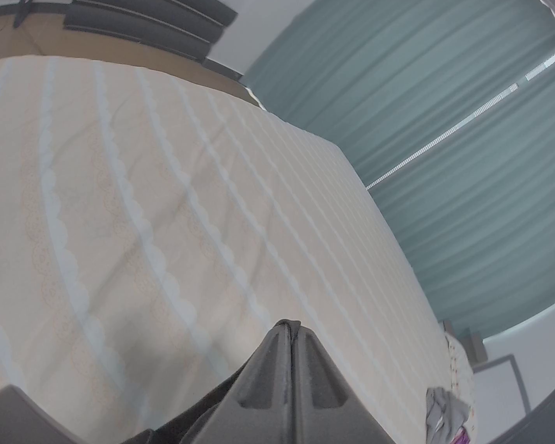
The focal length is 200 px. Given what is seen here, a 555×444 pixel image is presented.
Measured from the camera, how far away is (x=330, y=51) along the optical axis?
1.328 m

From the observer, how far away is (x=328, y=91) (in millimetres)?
1432

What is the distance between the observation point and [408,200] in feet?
4.203

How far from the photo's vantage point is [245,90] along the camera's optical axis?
1.832m

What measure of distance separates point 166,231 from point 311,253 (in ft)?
0.817

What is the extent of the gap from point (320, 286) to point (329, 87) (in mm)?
1648

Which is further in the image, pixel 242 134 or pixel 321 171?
pixel 321 171

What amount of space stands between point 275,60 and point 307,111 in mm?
635

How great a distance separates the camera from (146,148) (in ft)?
0.726

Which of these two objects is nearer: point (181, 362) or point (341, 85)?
point (181, 362)

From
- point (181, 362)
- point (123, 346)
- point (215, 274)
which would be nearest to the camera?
point (123, 346)

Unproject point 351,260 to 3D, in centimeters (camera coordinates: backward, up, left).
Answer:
(-47.5, -9.6, -18.3)

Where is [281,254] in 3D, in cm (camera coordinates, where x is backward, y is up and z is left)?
(-30.4, -5.0, -0.6)

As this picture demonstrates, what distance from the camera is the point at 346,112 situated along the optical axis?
1.397m

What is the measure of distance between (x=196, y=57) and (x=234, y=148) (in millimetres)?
1704

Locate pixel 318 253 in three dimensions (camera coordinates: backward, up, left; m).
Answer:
(-0.381, -0.060, -0.077)

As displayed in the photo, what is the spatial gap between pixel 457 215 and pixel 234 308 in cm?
158.6

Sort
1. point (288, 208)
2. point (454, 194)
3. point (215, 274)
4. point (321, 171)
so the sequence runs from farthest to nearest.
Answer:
point (454, 194) → point (321, 171) → point (288, 208) → point (215, 274)

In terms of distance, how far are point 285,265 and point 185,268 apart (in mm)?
151

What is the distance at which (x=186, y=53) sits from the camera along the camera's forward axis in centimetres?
128.3

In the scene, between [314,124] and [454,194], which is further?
[314,124]

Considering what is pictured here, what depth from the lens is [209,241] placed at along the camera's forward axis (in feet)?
0.747

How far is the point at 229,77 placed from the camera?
1.734 meters
